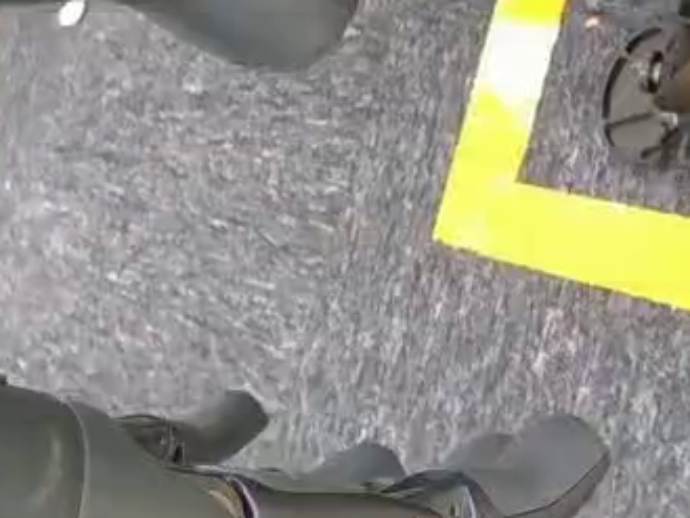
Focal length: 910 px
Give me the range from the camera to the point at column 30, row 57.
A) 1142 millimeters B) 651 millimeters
A)
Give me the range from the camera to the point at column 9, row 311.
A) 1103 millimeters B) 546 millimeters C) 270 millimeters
A)
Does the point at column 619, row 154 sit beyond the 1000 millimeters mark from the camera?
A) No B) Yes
A)
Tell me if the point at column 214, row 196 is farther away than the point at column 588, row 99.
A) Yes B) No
A)
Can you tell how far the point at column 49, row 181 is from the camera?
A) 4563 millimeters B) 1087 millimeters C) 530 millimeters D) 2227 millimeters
B)
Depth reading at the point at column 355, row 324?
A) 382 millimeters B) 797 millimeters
B)
